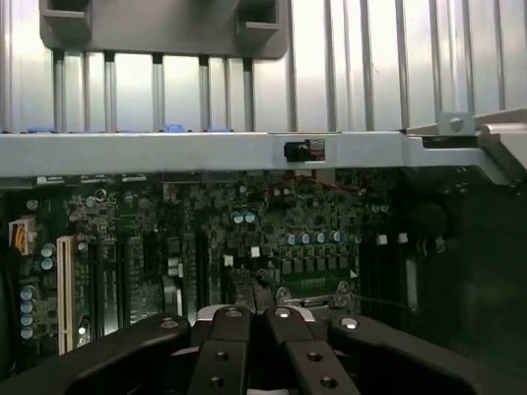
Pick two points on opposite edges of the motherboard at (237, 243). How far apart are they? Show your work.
True span ≈ 30.9 cm
Endpoints: (19, 276), (392, 221)
Span in the image = √((392 - 19)² + (276 - 221)²) = 377 px
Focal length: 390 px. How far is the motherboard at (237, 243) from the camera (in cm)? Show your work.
Depth = focal length × true span / span in the image = 390 × 30.9 / 377 = 32.0 cm
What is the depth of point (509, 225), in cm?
24.2
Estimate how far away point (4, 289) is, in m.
0.272
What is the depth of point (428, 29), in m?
0.394
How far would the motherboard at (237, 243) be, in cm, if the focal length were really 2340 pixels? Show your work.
Depth = focal length × true span / span in the image = 2340 × 30.9 / 377 = 191.8 cm
